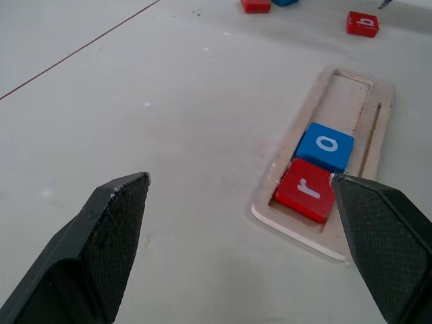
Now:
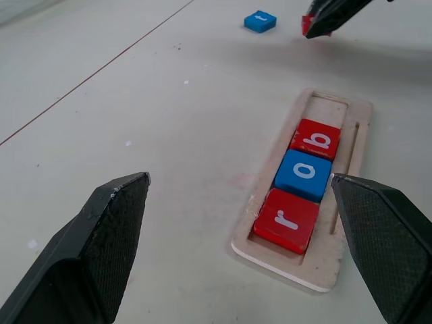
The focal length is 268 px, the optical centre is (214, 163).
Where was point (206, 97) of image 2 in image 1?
[226, 66]
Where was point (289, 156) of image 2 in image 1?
[311, 129]
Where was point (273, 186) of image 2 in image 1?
[295, 156]
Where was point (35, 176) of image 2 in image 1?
[49, 129]
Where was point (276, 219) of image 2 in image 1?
[298, 186]
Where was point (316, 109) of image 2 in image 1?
[338, 87]
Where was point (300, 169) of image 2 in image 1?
[322, 141]
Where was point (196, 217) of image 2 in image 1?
[215, 181]
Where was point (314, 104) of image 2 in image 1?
[337, 83]
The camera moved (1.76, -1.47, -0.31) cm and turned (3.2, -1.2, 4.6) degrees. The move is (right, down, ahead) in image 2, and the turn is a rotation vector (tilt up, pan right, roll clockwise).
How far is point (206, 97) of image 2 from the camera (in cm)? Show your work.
In image 1: (226, 66)
Lens distortion: small
Without the rotation = (226, 66) rotated by (-3.2, 1.2, -4.6) degrees = (224, 82)
Shift in x = 224 - 206 = 18 px
Pixels from centre = 224 - 214 = 10 px
Depth = (focal length × move right - pixels from centre × move ahead) / shift = (268 × 1.76 - 10 × (-0.31)) / 18 = (471.68 - (-3.1)) / 18 = 474.78 / 18 = 26.4 cm
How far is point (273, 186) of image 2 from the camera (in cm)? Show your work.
In image 1: (295, 156)
Lens distortion: small
Without the rotation = (295, 156) rotated by (-3.2, 1.2, -4.6) degrees = (301, 164)
Shift in x = 301 - 273 = 28 px
Pixels from centre = 301 - 214 = 87 px
Depth = (focal length × move right - pixels from centre × move ahead) / shift = (268 × 1.76 - 87 × (-0.31)) / 28 = (471.68 - (-26.97)) / 28 = 498.65 / 28 = 17.8 cm
